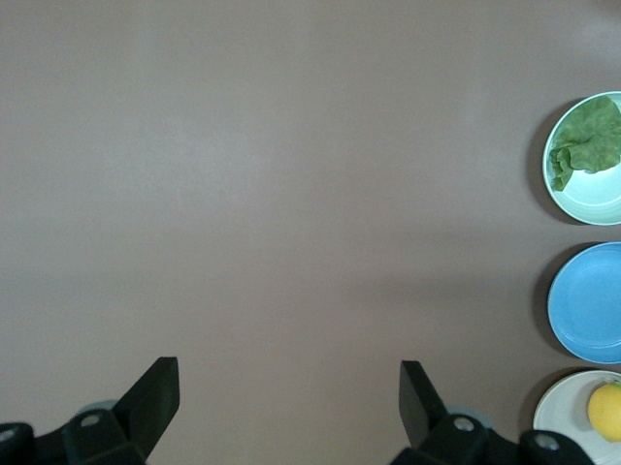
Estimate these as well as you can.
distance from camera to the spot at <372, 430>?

The camera is 64.6cm from the spot at <372, 430>.

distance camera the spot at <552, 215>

Roughly 59.8cm.

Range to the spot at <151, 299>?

Close to 62.9cm.

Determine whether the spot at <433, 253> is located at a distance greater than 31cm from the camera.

yes

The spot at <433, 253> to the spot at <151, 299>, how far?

roughly 47.2cm

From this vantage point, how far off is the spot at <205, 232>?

Looks like 61.3cm.

